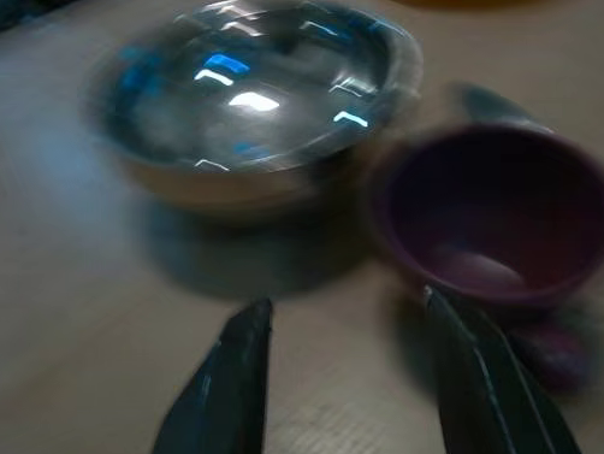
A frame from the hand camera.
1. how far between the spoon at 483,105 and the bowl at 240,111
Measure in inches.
A straight line from the spoon at 483,105 to the bowl at 240,111 would be 6.3 in long.
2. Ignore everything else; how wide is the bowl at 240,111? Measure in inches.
The real-world width of the bowl at 240,111 is close to 6.7 in.
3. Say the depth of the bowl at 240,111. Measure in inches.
The range from the camera to the bowl at 240,111 is 11.9 in.
